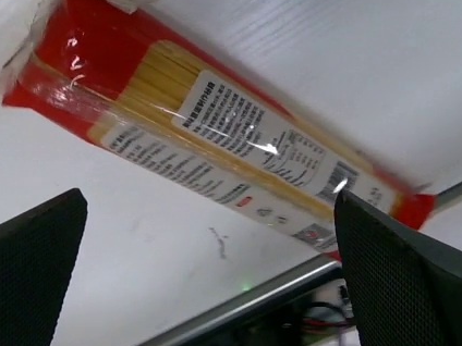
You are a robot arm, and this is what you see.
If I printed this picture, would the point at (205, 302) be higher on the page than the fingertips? no
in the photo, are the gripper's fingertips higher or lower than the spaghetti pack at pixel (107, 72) lower
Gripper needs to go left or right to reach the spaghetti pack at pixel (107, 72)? left
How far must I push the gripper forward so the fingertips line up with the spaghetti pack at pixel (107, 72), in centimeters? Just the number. 7
